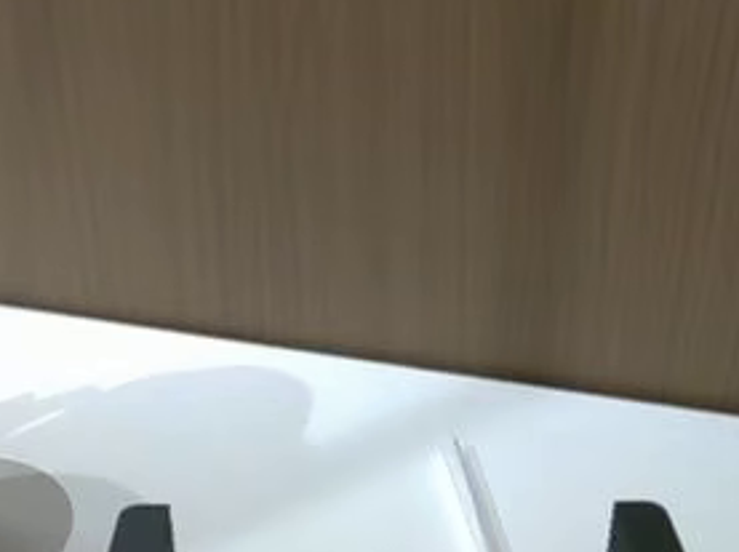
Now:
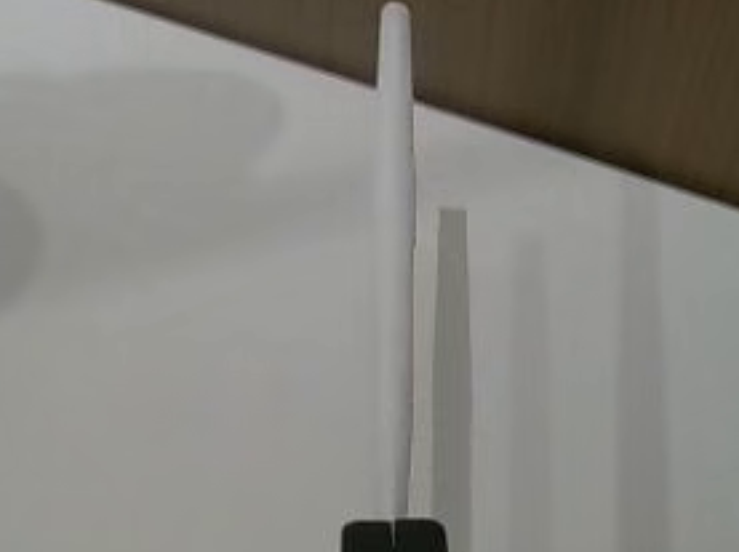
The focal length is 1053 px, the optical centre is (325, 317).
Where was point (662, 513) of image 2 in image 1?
out of view
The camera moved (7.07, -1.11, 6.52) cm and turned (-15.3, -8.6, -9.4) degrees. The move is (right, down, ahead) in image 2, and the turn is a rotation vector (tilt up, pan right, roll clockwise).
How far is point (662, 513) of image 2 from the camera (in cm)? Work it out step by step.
Same point in image 1: out of view, so can't triangulate
Estimated depth ≈ 23.2 cm
